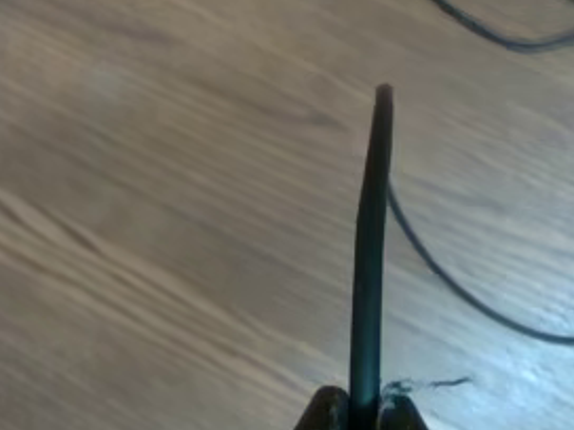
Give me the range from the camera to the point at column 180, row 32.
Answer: Approximately 41.1 cm.
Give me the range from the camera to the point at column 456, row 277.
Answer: Approximately 37.7 cm.
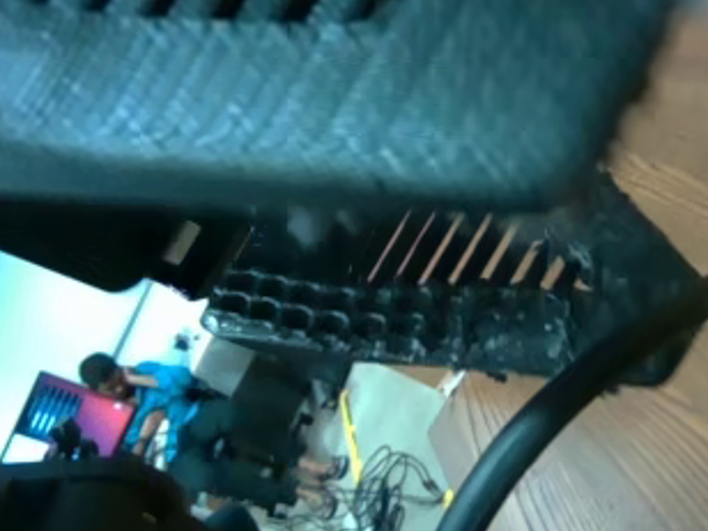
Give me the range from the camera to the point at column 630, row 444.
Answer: Approximately 60.2 cm.
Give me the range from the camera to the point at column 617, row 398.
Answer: Approximately 64.7 cm.
